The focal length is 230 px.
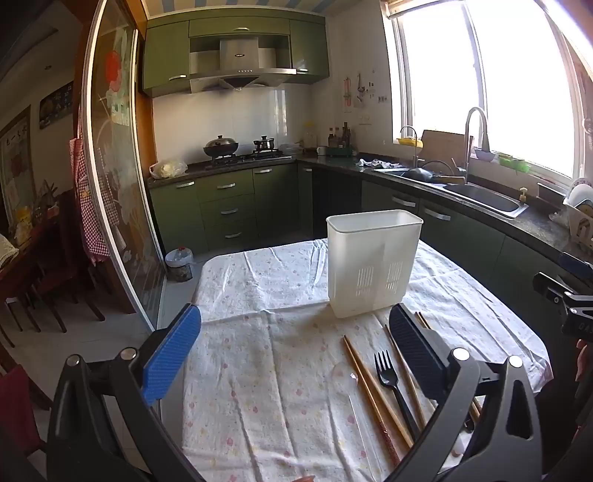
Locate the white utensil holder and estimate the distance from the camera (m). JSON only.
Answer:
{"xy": [374, 263], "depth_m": 0.314}

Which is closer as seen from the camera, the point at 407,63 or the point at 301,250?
the point at 301,250

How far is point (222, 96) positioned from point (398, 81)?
5.438 feet

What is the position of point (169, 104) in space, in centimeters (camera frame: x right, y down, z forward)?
(-123.3, -137.1, 169.9)

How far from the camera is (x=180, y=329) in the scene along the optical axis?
86 mm

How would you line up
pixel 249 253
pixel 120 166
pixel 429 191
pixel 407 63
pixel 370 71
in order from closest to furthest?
pixel 249 253, pixel 429 191, pixel 120 166, pixel 407 63, pixel 370 71

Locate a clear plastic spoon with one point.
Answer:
(347,375)

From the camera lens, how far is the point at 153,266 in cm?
144.2

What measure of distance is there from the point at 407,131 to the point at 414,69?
0.54 meters

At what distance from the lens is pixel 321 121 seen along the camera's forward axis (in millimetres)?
2211

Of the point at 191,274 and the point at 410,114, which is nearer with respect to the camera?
the point at 410,114

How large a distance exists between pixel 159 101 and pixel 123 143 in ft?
3.26

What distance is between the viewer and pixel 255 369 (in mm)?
276

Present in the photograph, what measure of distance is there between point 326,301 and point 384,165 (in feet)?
3.73

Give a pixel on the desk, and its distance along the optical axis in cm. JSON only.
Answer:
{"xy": [259, 400], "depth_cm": 23.0}

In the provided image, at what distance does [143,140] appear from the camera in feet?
4.90

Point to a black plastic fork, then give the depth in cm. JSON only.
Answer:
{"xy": [393, 386], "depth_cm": 23.0}

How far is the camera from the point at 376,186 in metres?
1.07

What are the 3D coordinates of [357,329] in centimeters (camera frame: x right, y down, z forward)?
(9.8, 13.6, 33.2)

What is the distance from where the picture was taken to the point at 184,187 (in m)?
1.63

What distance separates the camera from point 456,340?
0.891 ft
